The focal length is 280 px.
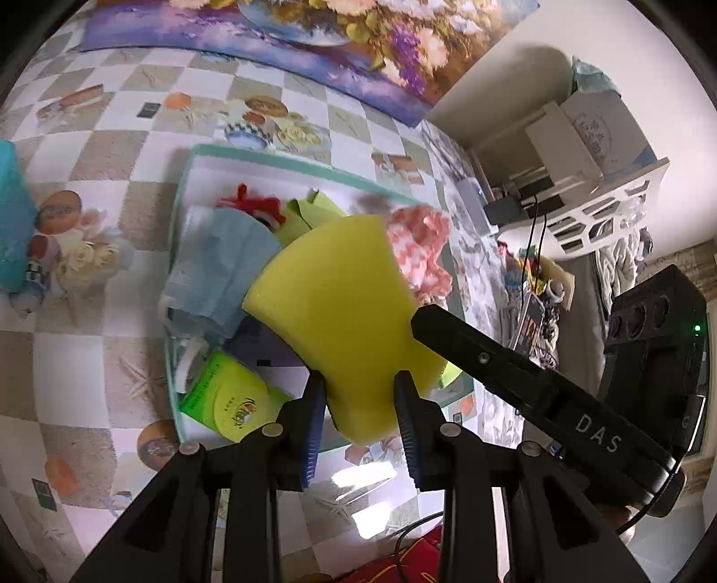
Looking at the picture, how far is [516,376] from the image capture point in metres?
0.087

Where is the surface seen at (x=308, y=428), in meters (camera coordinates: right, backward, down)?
(-0.016, -0.081, 0.039)

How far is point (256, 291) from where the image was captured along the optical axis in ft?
0.357

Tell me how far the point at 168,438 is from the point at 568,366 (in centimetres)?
90.4

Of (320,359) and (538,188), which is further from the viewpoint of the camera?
(538,188)

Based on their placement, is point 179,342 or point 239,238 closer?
point 179,342

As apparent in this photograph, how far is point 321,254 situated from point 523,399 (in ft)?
0.324

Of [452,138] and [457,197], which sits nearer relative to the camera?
[457,197]

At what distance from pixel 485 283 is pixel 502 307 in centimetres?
6.7

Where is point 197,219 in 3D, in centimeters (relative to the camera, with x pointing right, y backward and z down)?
(-9.4, -13.6, -5.2)

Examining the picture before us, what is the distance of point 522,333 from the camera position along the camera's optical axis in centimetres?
39.5

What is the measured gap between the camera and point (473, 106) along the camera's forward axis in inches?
18.07

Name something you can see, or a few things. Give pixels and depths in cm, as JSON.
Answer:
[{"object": "tray", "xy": [287, 159], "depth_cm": 20.8}]

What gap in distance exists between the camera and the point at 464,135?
21.40 inches

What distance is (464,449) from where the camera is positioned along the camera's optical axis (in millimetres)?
67

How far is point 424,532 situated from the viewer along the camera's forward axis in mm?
238

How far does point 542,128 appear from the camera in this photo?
424 mm

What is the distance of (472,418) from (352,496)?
0.676ft
